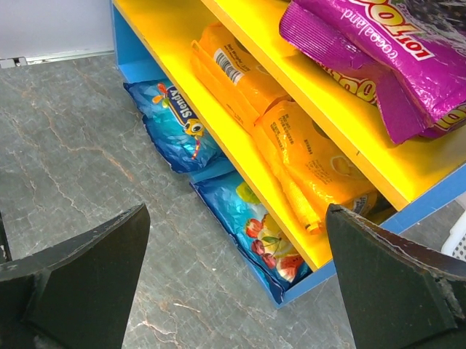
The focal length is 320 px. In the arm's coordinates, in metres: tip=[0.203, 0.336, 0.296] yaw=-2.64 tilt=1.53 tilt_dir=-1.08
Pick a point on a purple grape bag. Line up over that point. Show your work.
Purple grape bag: at (446, 52)
Going straight down, the gripper lands at: (181, 328)
Offset right in the picture ≈ 0.111 m
Offset up in the picture ≈ 0.090 m
Picture right, in the arm's axes = (cos(yaw), sin(yaw)) = (cos(-2.64), sin(-2.64)) = (-0.877, -0.481)
Picture up, in the arm's axes = (-sin(yaw), cos(yaw)) = (0.481, -0.877)
Move = offset right * picture right + offset up * picture up = 0.111 * (-0.877, -0.481) + 0.090 * (0.481, -0.877) = (-0.054, -0.132) m
Goal = tip + move = (0.203, 0.336) + (-0.054, -0.132) = (0.149, 0.204) m
Length of the move = sqrt((-0.054)^2 + (-0.132)^2) = 0.143 m
Already lined up (within 0.02 m)? 0.143 >= 0.02, so no
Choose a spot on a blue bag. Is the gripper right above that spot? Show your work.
Blue bag: at (184, 143)
Going straight down, the gripper lands at: (181, 328)
Offset right in the picture ≈ -0.028 m
Offset up in the picture ≈ 0.241 m
Picture right, in the arm's axes = (cos(yaw), sin(yaw)) = (cos(-2.64), sin(-2.64)) = (-0.877, -0.481)
Picture up, in the arm's axes = (-sin(yaw), cos(yaw)) = (0.481, -0.877)
Move = offset right * picture right + offset up * picture up = -0.028 * (-0.877, -0.481) + 0.241 * (0.481, -0.877) = (0.140, -0.198) m
Goal = tip + move = (0.203, 0.336) + (0.140, -0.198) = (0.343, 0.138) m
Length of the move = sqrt(0.140^2 + (-0.198)^2) = 0.242 m
Lined up (within 0.02 m)? 0.242 >= 0.02, so no
